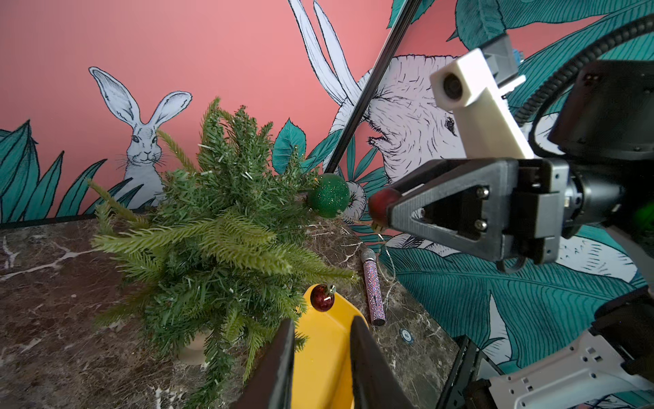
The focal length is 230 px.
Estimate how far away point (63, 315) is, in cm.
35.6
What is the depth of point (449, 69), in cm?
15.5
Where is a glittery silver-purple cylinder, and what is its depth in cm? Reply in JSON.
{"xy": [373, 293], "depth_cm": 64.6}
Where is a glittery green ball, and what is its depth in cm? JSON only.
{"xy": [327, 195], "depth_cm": 29.3}
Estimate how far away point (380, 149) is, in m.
0.865
